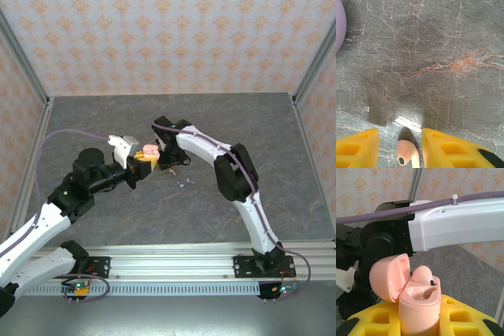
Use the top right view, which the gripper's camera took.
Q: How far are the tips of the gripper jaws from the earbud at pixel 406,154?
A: The gap is 0.6 inches.
